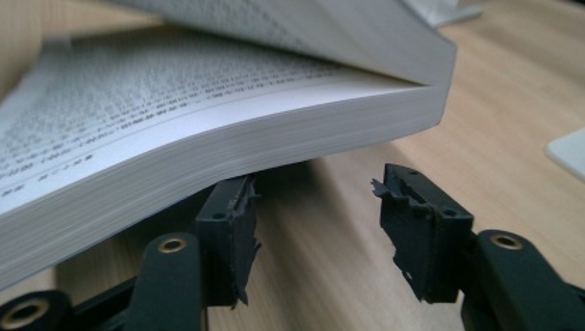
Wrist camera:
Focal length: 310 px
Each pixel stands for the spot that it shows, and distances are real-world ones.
Query: What's the length of the vector from the spot at (508,214) to the spot at (506,69)?
Result: 15.3 cm
Query: What's the length of the vector from the spot at (295,237) to the spot at (547,204)?
Result: 13.5 cm
Query: What's the length of the vector from the spot at (159,231) to the spot at (478,159)?
Result: 18.1 cm
Query: Tell me the distance from the viewpoint to the spot at (295,237).
Result: 14.7 cm
Query: How far does the spot at (547,204) lie from the point of view of this shot?
Result: 16.1 cm
Query: How far is the spot at (461,102) from me, looking through this camera?
Result: 21.8 cm
Query: Is the spot at (508,214) or the spot at (506,69) the nearer one?
Result: the spot at (508,214)
Query: So is the spot at (478,159) further from the camera than 40 cm, would you say?
Result: no
